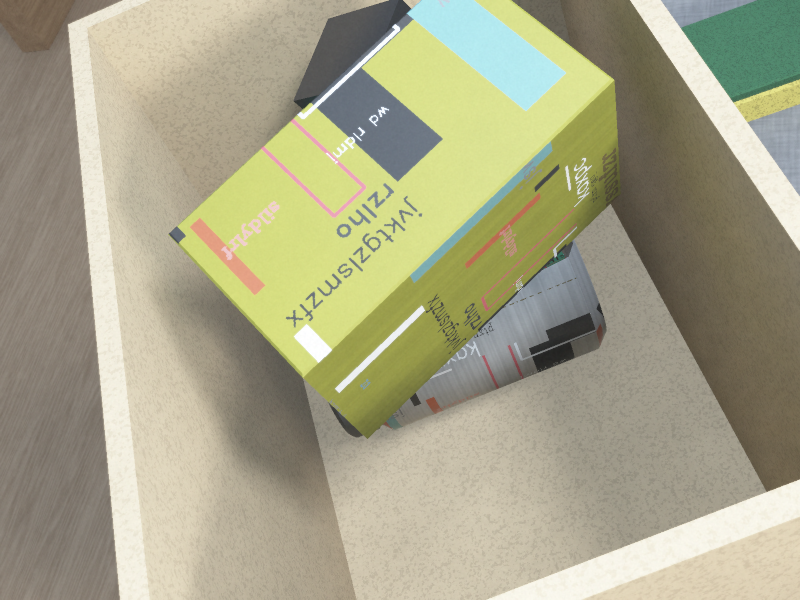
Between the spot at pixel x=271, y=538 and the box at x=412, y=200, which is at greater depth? the spot at pixel x=271, y=538
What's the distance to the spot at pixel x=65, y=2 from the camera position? roughly 207.8 cm
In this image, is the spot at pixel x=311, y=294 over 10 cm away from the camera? yes
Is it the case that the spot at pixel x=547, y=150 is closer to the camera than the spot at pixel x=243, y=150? yes
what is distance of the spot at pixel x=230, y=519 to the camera roughly 37.1 cm
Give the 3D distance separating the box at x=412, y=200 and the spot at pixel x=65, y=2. roughly 193.4 cm
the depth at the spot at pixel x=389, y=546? roughly 51.4 cm
